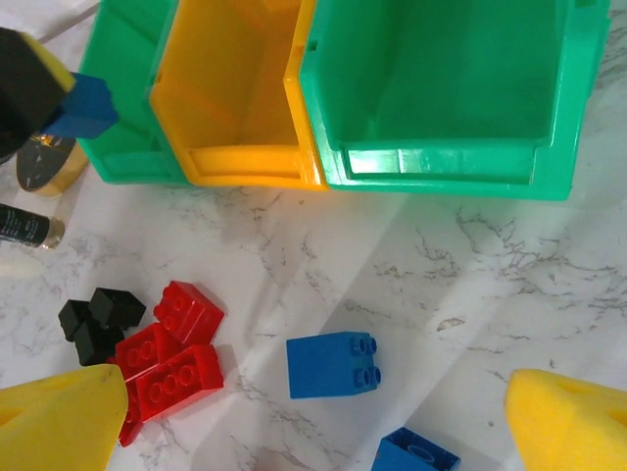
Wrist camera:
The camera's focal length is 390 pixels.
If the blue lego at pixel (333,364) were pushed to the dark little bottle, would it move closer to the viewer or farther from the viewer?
farther
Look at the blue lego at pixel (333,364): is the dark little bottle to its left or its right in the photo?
left
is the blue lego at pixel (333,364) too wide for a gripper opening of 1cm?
yes
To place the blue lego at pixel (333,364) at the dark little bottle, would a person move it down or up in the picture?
up
